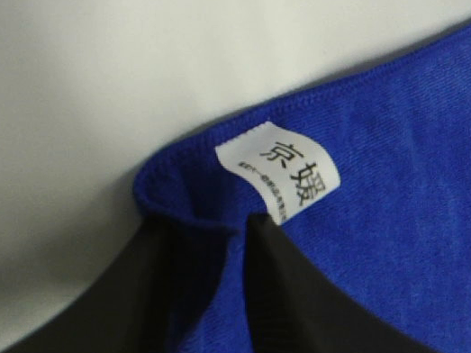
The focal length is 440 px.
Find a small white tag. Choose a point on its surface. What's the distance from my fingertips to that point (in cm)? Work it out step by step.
Where the fingertips would meet: pixel (204, 247), depth ≈ 12.1 cm
Small white tag: pixel (283, 173), depth ≈ 12.8 cm
Ahead = object depth - fingertip depth = 12.8 - 12.1 = 0.7 cm
Right of the fingertips ≈ 2.3 cm
Down from the fingertips ≈ -1.9 cm
Total distance = √(ahead² + right² + down²) = √(0.7² + 2.3² + (-1.9)²) = 3.1 cm
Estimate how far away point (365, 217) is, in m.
0.17
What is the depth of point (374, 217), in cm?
16.9
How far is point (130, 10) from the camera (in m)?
0.12
